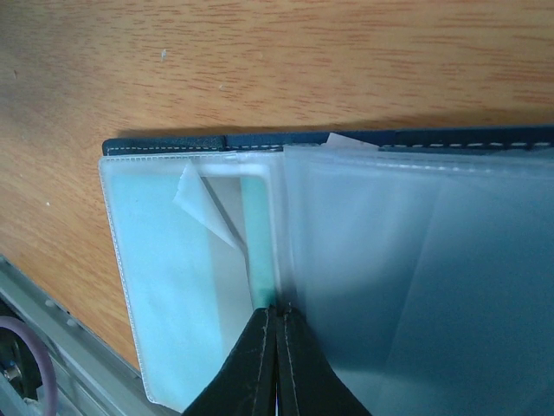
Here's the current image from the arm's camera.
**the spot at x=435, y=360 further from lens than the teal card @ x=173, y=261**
No

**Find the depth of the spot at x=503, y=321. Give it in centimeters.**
The depth is 6.3 cm.

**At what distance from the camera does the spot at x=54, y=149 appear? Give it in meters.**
The camera is 0.152 m from the spot at x=54, y=149.

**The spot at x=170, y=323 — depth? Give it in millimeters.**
114 mm from the camera.

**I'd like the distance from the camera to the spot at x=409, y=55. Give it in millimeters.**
Depth: 63 mm.

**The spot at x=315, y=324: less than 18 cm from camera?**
Yes

